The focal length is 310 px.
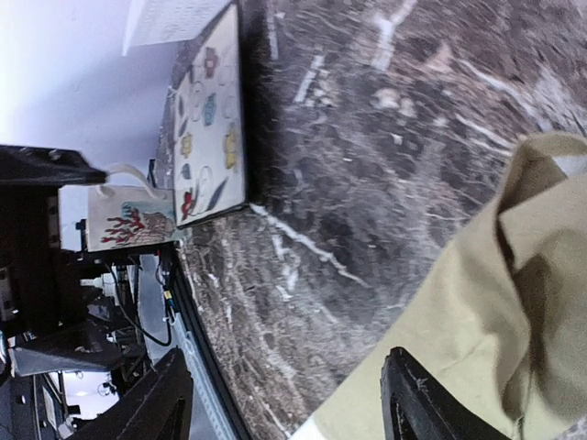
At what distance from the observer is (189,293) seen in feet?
1.408

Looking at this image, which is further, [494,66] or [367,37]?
[367,37]

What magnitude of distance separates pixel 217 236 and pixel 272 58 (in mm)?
188

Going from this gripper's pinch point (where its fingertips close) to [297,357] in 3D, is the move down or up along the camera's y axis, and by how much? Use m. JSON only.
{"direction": "down", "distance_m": 0.048}

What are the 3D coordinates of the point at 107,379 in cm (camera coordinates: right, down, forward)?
(-198.6, 178.1, 283.0)

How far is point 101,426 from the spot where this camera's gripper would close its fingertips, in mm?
59

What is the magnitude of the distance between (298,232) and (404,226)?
85 mm

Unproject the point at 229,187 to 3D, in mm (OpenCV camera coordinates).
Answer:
(-48, -29, 271)

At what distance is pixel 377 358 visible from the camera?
0.484 ft

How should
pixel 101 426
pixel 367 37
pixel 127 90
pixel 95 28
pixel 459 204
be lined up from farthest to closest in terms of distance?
1. pixel 127 90
2. pixel 95 28
3. pixel 367 37
4. pixel 459 204
5. pixel 101 426

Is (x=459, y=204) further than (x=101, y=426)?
Yes

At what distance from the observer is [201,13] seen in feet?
1.008

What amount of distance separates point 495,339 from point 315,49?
19.6 centimetres

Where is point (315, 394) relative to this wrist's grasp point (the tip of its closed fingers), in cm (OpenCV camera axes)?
(2.2, 7.1, 10.4)

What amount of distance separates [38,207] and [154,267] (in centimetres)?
49.5

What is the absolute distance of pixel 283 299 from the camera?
0.228 metres

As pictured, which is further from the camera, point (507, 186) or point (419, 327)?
point (419, 327)

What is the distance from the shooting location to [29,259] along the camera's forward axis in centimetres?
15.5

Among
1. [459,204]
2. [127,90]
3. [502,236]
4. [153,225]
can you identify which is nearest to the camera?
[502,236]

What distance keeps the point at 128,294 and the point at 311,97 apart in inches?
51.94

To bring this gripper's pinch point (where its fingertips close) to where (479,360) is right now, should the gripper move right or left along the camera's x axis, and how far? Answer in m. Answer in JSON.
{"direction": "right", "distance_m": 0.074}

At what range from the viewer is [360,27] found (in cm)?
15.6

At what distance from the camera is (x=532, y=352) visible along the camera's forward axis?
0.082m

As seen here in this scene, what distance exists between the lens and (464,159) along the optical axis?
0.378 ft

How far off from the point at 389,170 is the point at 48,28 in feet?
2.066

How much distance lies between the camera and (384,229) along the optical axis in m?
0.152

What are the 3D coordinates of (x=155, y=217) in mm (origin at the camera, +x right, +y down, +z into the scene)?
(-172, -3, 394)
